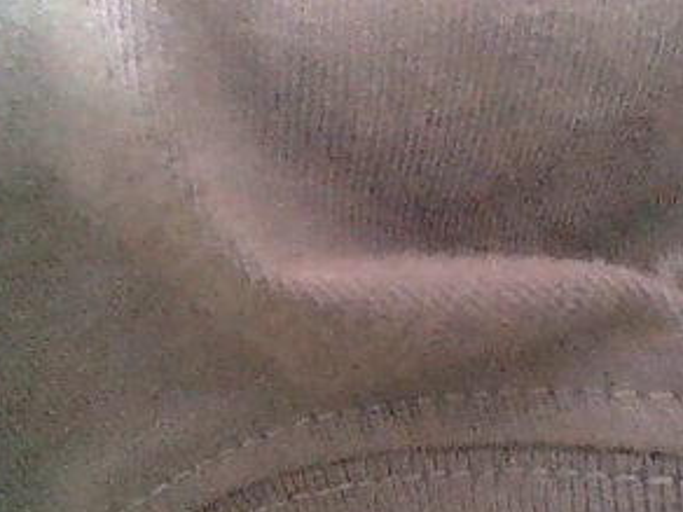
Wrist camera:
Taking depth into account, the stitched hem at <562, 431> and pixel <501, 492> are 7 mm apart.
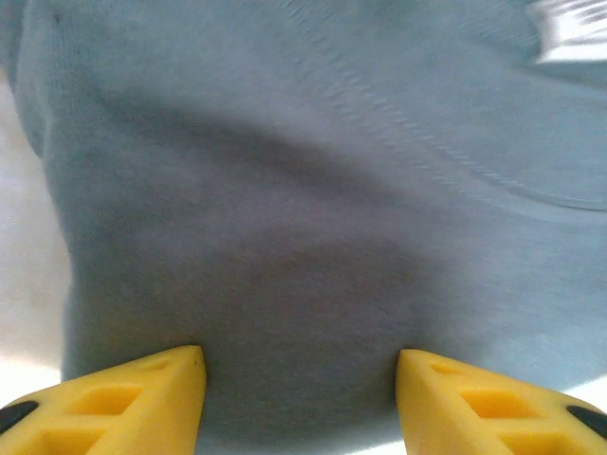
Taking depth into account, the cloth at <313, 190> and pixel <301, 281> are 24 mm apart.
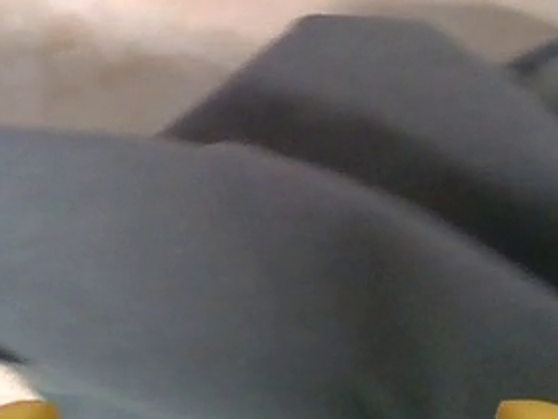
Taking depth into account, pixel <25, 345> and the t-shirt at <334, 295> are 61 mm apart.
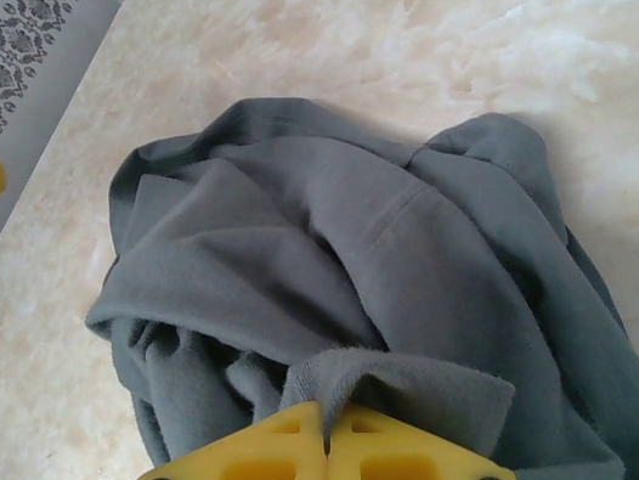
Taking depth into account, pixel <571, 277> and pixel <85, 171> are 504 mm apart.
